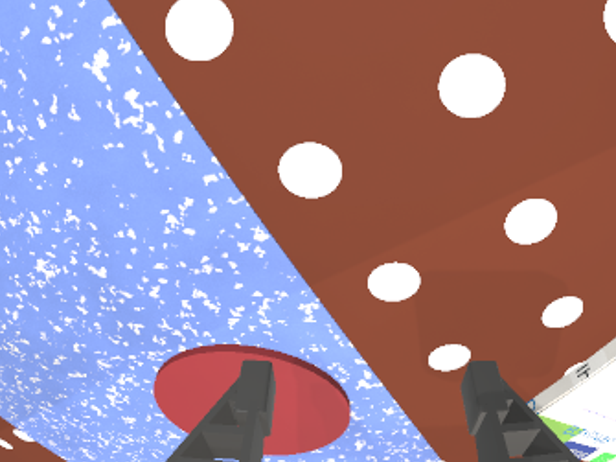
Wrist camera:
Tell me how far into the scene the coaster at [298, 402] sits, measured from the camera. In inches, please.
around 7.7 in
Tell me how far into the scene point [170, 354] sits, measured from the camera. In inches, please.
around 7.4 in
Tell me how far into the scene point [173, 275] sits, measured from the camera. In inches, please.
around 6.2 in
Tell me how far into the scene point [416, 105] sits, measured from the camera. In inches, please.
around 4.5 in
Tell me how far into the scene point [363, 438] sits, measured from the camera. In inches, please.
around 8.8 in
